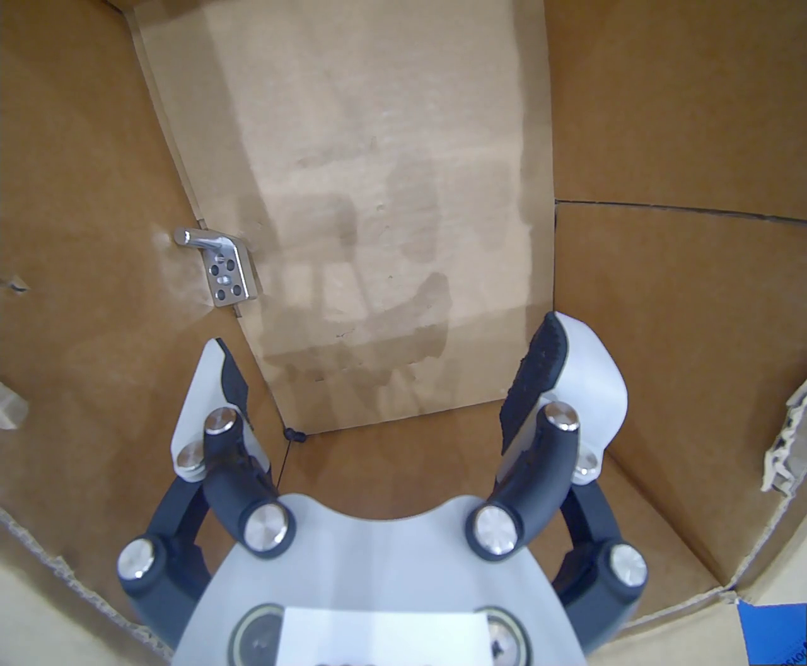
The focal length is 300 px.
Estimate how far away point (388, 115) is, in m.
0.162
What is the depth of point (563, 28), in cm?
13.6
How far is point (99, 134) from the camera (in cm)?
11.6
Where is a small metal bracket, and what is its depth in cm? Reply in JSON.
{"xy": [228, 267], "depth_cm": 17.4}
